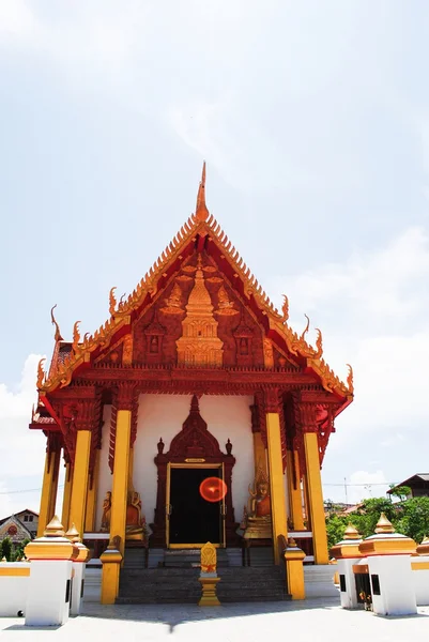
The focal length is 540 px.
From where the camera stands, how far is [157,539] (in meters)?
9.54

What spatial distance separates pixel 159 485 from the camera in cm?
999

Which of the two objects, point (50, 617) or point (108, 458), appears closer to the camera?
point (50, 617)

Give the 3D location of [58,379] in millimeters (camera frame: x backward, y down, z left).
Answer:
(-8938, 967, 2591)

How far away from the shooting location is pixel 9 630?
4.95 metres

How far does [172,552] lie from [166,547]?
0.21 meters

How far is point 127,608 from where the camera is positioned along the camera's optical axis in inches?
273

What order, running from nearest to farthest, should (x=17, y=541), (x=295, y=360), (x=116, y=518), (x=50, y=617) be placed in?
(x=50, y=617)
(x=116, y=518)
(x=295, y=360)
(x=17, y=541)

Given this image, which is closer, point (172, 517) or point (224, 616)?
point (224, 616)

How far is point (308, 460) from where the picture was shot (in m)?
9.24

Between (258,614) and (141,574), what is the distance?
2473 mm

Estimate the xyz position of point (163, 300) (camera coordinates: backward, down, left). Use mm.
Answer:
(-10250, -397, 977)

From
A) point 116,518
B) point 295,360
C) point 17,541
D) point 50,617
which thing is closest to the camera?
point 50,617

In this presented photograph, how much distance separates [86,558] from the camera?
285 inches

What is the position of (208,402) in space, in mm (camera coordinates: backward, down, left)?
(-10906, 1656, 130)

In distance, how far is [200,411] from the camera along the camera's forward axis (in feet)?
35.3

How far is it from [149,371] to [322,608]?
4511 mm

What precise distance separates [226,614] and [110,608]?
175cm

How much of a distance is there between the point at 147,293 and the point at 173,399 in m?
2.29

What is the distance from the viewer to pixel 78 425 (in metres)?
9.02

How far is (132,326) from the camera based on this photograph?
980 cm

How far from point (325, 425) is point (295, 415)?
97cm

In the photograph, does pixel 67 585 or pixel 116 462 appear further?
pixel 116 462
